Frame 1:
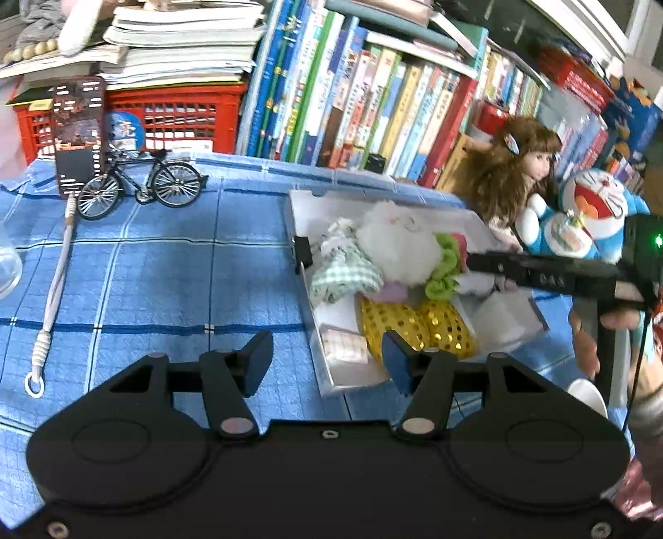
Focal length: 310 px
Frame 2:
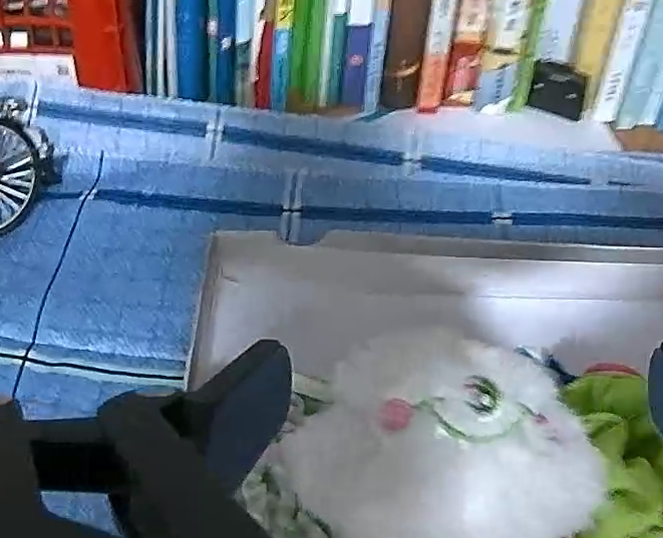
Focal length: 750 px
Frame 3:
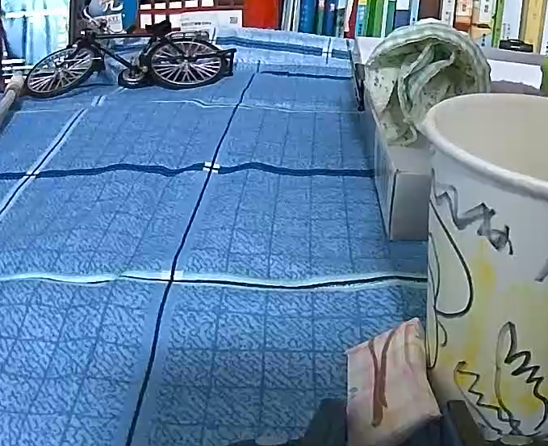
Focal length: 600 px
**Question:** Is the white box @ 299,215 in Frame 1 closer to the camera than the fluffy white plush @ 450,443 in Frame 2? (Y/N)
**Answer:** N

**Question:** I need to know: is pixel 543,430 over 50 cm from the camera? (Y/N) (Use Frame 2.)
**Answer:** N

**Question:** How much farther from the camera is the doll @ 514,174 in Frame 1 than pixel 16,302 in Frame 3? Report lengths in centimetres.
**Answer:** 22.7

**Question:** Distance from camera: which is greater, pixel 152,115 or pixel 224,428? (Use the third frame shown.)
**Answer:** pixel 152,115

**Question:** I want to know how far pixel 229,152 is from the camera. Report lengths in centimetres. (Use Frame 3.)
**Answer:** 34.5

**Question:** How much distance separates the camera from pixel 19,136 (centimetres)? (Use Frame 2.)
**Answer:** 37.4

